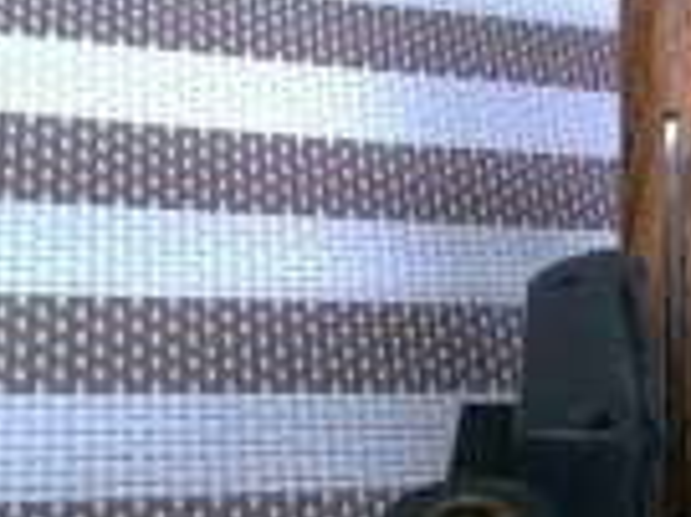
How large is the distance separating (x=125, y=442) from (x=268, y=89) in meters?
0.05

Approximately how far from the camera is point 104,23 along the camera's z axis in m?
0.14

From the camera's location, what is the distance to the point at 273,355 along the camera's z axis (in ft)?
0.42

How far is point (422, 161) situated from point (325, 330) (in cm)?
2.8

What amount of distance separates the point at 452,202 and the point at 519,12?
0.04 m

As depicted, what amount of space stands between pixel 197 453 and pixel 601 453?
0.189ft

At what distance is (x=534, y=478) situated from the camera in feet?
0.25

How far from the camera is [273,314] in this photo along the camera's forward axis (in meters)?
0.13

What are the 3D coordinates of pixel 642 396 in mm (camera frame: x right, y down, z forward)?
(22, 10, 81)

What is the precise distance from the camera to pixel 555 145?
14.9 centimetres

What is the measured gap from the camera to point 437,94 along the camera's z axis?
0.491ft

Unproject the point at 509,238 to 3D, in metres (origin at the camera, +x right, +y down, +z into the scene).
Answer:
(0.021, -0.003, 0.141)

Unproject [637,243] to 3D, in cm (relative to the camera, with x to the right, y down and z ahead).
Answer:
(2.6, -0.1, 9.7)

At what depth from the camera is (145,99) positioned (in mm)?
141

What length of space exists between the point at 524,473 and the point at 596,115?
8.7cm

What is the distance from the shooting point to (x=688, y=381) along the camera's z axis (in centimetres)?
9.4

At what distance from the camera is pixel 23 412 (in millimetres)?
121

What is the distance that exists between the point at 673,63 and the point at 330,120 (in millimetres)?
54
